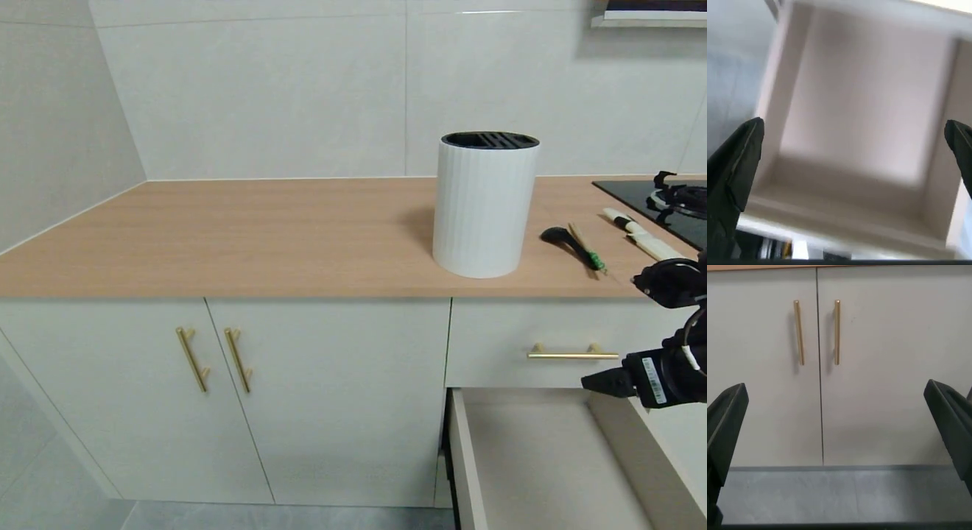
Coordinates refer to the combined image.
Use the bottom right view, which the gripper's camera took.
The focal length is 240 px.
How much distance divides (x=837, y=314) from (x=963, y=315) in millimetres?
278

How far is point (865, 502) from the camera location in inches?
34.89

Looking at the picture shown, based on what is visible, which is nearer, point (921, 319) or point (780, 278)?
point (780, 278)

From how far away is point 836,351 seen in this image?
0.546 m

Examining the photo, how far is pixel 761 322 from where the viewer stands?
0.510m

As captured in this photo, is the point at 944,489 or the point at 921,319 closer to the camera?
the point at 921,319

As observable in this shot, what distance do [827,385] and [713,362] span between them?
297mm

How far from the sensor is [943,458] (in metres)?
0.879

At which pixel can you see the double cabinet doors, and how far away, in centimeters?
[817,331], 53.7 centimeters

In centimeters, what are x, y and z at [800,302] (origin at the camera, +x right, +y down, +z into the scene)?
(-8.4, -19.8, 49.1)

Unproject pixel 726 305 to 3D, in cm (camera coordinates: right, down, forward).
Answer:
(-23.9, -19.3, 48.1)

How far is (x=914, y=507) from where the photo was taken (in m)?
0.882

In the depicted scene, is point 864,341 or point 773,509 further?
point 773,509

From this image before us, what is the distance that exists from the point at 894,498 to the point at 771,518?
1.507ft

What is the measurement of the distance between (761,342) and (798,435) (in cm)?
33.6

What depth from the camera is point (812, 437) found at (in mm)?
769

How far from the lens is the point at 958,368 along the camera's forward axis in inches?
24.73

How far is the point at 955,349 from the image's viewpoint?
0.593 meters
